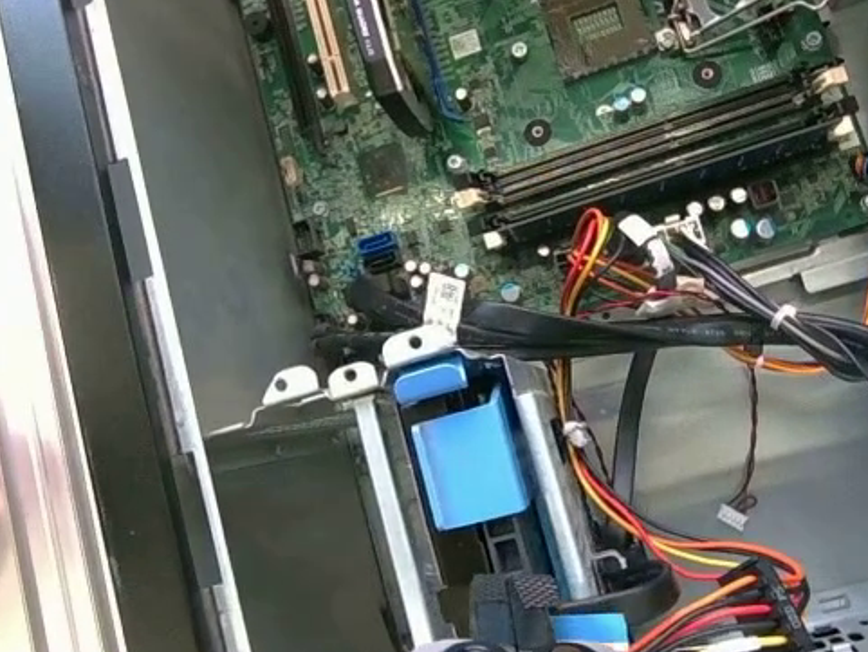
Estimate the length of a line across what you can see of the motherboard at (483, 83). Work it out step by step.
True size: about 24.5 cm
Opposite edges: (271, 129), (818, 12)
Size in pixels = sqrt((818 - 271)^2 + (129 - 12)^2) = 559 px
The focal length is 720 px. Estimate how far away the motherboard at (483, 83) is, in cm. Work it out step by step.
Depth = focal length * true size / size in pixels = 720 * 24.5 / 559 = 31.6 cm
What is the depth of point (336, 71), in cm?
32.3
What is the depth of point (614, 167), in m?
0.30
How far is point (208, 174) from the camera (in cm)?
25.8
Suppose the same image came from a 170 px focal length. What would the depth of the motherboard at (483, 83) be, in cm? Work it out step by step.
Depth = focal length * true size / size in pixels = 170 * 24.5 / 559 = 7.5 cm
